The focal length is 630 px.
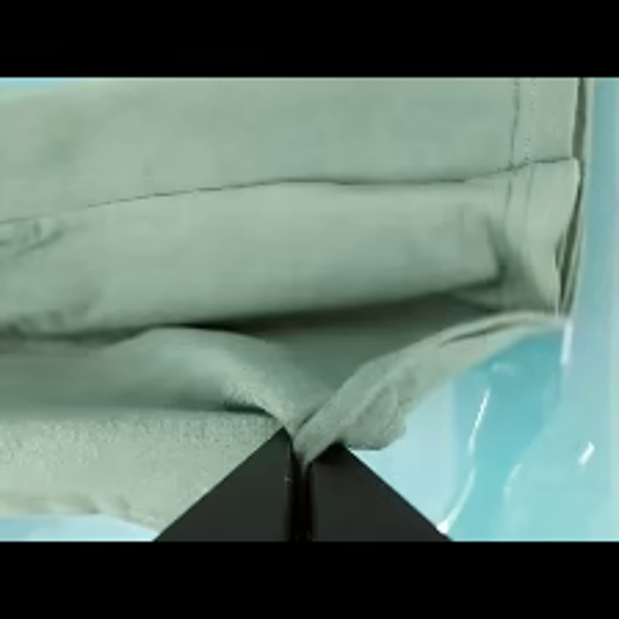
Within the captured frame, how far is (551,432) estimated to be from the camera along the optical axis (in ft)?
0.907

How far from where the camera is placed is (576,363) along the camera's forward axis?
0.880 feet

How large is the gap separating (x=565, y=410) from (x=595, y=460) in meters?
0.025

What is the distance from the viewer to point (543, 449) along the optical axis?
279mm

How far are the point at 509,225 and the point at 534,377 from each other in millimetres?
70

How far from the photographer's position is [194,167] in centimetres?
27.3

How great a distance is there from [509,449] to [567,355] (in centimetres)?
4.8

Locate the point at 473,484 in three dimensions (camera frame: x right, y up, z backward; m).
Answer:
(0.093, -0.064, -0.288)

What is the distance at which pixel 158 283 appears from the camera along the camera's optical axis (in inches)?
10.84

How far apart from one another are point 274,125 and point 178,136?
4.3 centimetres

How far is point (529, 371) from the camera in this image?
274 mm

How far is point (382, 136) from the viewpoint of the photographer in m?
0.257

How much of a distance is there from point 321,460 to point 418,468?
16.5 centimetres

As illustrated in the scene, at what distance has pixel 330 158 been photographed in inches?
10.30

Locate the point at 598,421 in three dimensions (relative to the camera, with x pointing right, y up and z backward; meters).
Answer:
(0.141, -0.033, -0.271)

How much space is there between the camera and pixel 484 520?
29.0 centimetres

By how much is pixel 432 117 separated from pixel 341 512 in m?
0.189

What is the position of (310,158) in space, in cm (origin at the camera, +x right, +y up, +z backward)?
(1.8, 7.7, -26.3)
